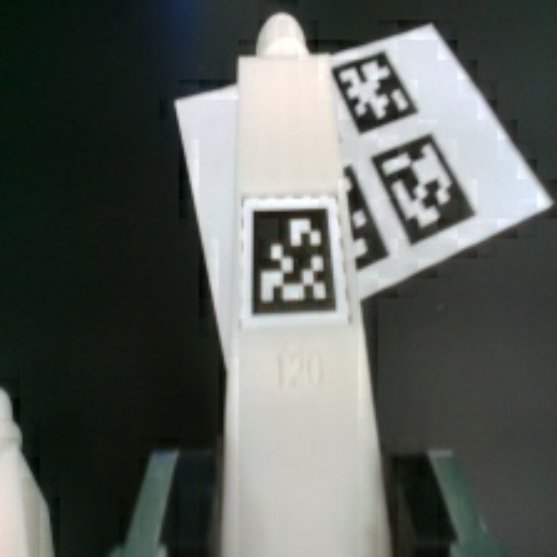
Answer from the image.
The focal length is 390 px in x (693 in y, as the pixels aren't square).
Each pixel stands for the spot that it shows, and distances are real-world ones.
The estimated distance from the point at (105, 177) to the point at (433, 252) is 19.8 centimetres.
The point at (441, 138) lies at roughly 27.2 centimetres from the camera.
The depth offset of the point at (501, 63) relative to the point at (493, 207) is 6.7 centimetres.
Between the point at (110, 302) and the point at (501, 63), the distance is 30.2 centimetres.
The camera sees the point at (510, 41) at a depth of 32.8 centimetres.
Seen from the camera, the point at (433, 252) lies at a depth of 22.9 centimetres.
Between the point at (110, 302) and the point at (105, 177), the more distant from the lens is the point at (105, 177).
